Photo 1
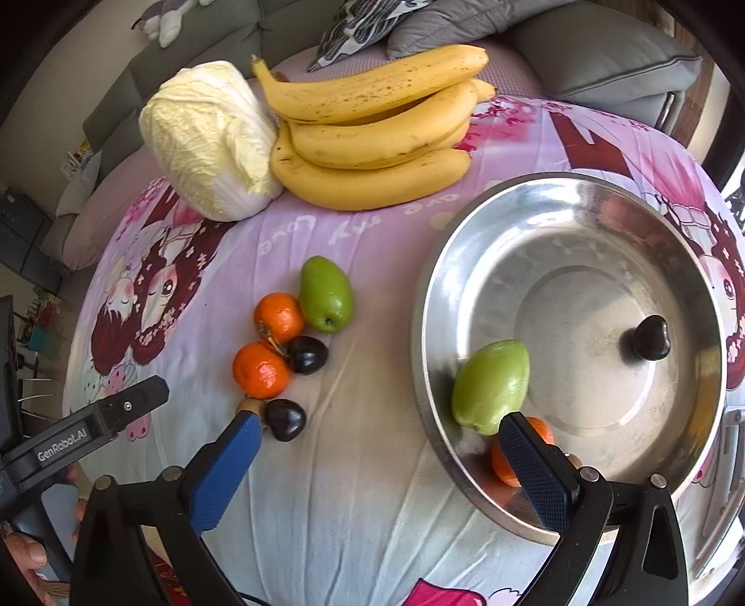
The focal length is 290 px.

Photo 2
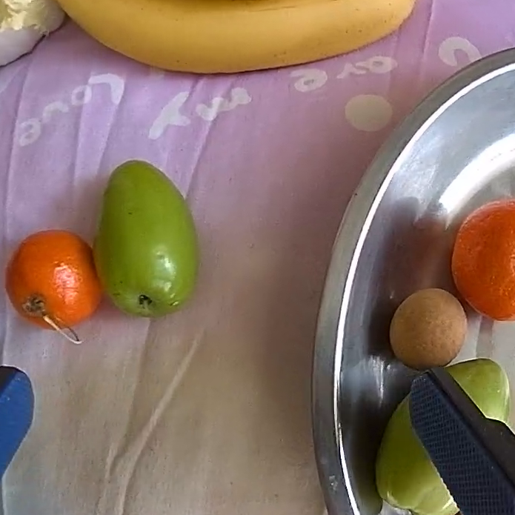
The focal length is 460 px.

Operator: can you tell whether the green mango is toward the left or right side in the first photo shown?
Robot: right
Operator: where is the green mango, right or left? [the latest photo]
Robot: left
